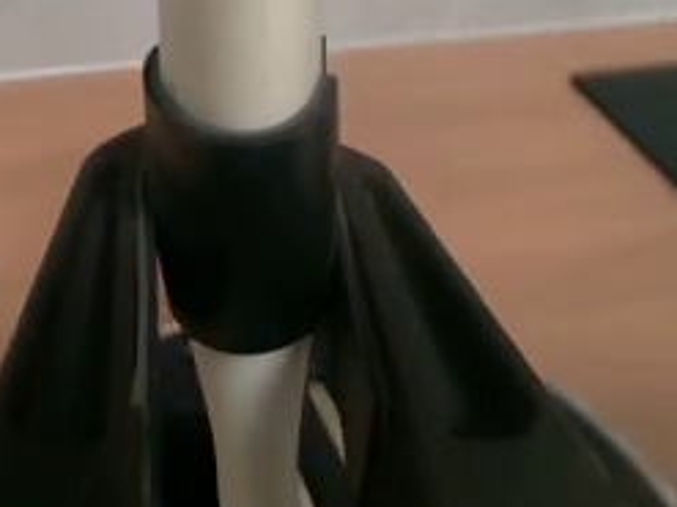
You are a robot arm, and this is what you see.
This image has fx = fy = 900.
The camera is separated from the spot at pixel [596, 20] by 74.6 centimetres.
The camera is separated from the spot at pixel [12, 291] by 46.8 centimetres.
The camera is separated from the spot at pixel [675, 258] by 50.2 centimetres.
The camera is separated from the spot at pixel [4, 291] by 46.7 centimetres.
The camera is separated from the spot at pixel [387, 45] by 64.4 centimetres.
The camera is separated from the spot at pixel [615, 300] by 47.3 centimetres.
